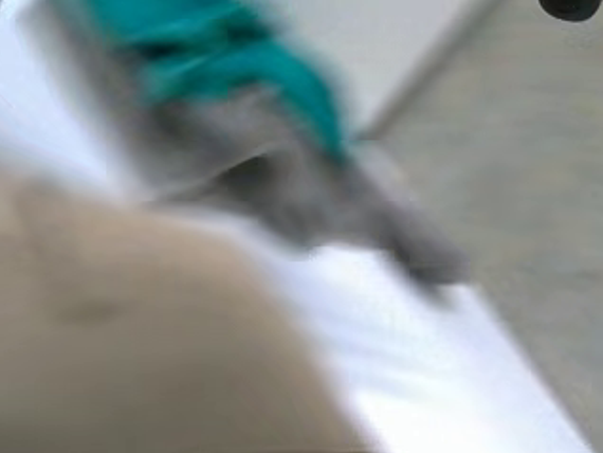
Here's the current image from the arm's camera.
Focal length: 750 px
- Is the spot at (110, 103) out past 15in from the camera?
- Yes.
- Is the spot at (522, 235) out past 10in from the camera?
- Yes.
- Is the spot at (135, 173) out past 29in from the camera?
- No.
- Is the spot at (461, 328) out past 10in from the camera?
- Yes.
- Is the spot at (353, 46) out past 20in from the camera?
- Yes.
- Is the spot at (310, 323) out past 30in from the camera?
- No.
